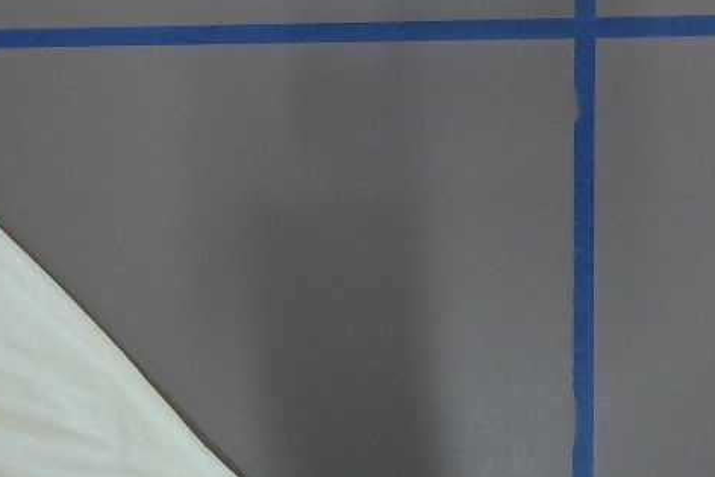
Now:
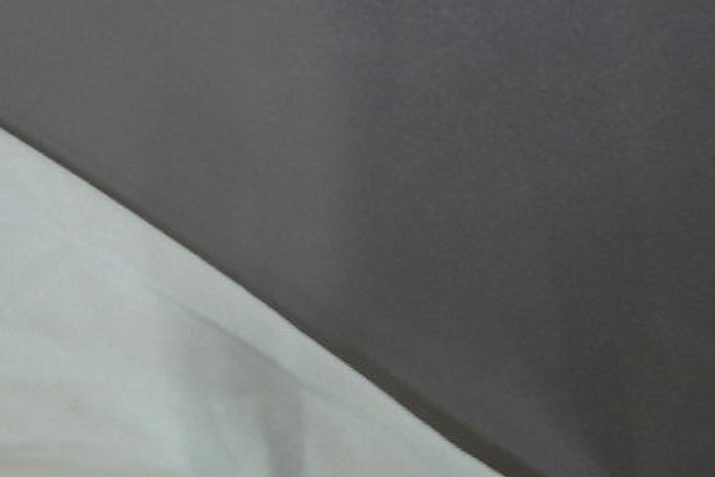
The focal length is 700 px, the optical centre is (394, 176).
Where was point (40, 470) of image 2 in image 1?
[0, 414]
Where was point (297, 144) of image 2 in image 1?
[164, 291]
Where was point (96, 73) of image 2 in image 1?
[69, 224]
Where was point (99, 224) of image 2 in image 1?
[55, 302]
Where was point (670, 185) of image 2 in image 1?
[319, 355]
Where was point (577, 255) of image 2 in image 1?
[275, 374]
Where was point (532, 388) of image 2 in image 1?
[243, 425]
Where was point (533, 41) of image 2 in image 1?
[281, 277]
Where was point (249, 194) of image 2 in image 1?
[136, 308]
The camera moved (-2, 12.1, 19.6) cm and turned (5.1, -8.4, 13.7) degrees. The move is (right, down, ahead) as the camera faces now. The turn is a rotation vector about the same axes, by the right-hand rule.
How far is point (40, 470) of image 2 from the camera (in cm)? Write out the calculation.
In image 1: (0, 414)
Lens distortion: small
Without the rotation = (0, 414) rotated by (-5.1, 8.4, -13.7) degrees = (184, 542)
Parallax in x = 184 - 40 = 144 px
Pixels from centre = 184 - 394 = -210 px
Depth = (focal length * move right - pixels from centre * move ahead) / parallax = (700 * (-2) - (-210) * 19.6) / 144 = (-1400 - (-4116)) / 144 = 2716 / 144 = 18.9 cm
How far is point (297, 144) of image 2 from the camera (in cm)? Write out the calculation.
In image 1: (164, 291)
Lens distortion: small
Without the rotation = (164, 291) rotated by (-5.1, 8.4, -13.7) degrees = (309, 390)
Parallax in y = 390 - 144 = 246 px
Pixels from centre = 390 - 176 = 214 px
Depth = (focal length * move down - pixels from centre * move ahead) / parallax = (700 * 12.1 - 214 * 19.6) / 246 = (8470 - 4194.4) / 246 = 4275.6 / 246 = 17.4 cm
